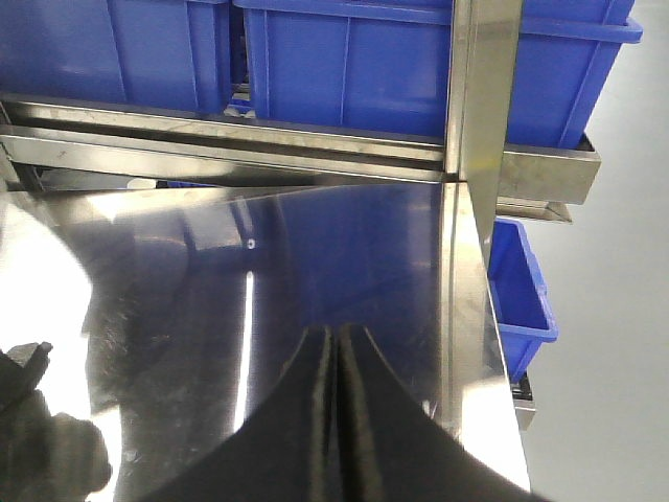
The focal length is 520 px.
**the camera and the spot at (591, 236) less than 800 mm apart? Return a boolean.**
false

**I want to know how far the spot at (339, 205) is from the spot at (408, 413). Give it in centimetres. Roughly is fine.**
Approximately 53 cm.

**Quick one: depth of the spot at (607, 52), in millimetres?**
Roughly 599 mm.

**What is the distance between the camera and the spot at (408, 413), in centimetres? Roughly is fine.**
Estimated at 8 cm.

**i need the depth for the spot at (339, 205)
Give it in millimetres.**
605 mm or so.

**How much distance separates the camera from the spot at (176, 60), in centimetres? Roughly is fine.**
68 cm.

